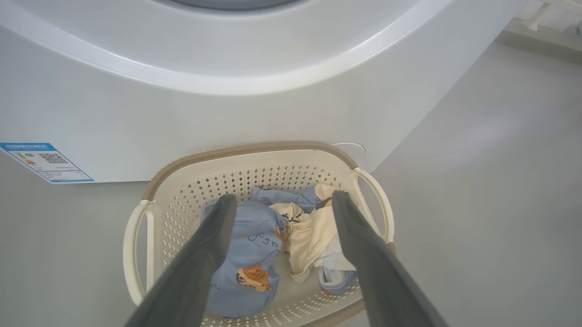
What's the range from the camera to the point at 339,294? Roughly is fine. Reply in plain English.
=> The point at 339,294 is at a depth of 29 cm.
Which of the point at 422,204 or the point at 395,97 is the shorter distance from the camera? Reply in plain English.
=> In this photo, of the point at 422,204 and the point at 395,97, the one closer to the camera is the point at 395,97.
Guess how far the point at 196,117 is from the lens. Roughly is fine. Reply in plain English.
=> The point at 196,117 is at a depth of 27 cm.
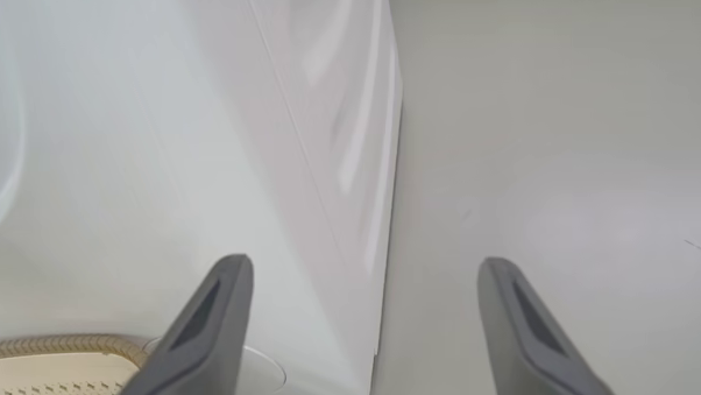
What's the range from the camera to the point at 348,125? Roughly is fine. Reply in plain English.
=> The point at 348,125 is at a depth of 44 cm.
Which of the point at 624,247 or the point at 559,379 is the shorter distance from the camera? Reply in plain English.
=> In this photo, of the point at 624,247 and the point at 559,379, the one closer to the camera is the point at 559,379.
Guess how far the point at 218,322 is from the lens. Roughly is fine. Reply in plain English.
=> The point at 218,322 is at a depth of 9 cm.
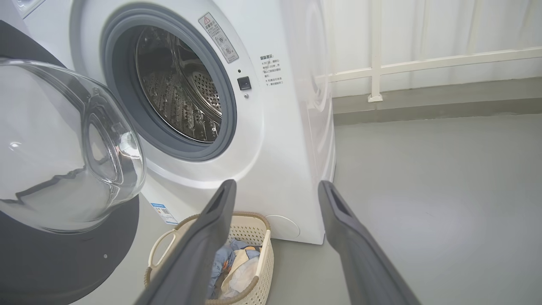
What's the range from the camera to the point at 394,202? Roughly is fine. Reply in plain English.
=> The point at 394,202 is at a depth of 65 cm.
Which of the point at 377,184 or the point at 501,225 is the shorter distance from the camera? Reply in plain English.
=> In this photo, of the point at 377,184 and the point at 501,225, the one closer to the camera is the point at 501,225.
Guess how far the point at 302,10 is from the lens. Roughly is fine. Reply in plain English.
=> The point at 302,10 is at a depth of 35 cm.
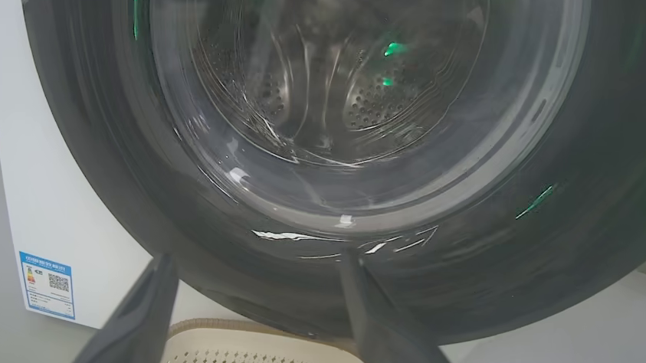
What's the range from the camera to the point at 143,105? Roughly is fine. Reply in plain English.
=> The point at 143,105 is at a depth of 32 cm.
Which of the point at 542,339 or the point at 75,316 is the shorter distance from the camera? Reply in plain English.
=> In this photo, of the point at 542,339 and the point at 75,316, the one closer to the camera is the point at 75,316.
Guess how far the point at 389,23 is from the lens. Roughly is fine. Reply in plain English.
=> The point at 389,23 is at a depth of 35 cm.
